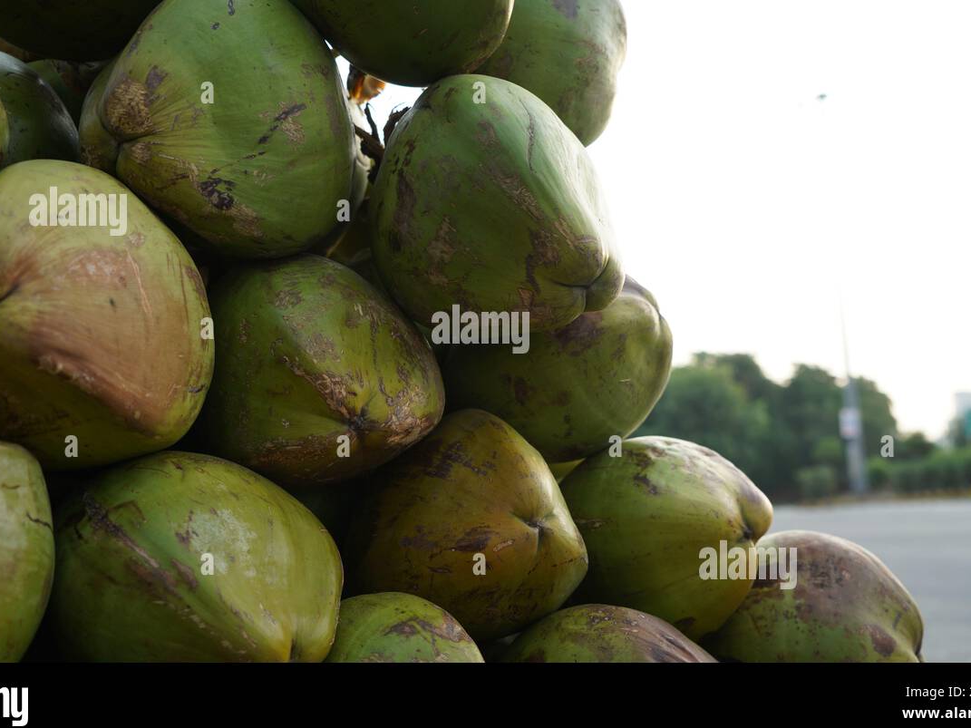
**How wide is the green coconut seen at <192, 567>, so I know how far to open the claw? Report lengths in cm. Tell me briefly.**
The estimated width of the green coconut seen at <192, 567> is 20.0 centimetres.

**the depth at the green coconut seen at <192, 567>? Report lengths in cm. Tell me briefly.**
From the lens, the green coconut seen at <192, 567> is about 98.8 centimetres away.

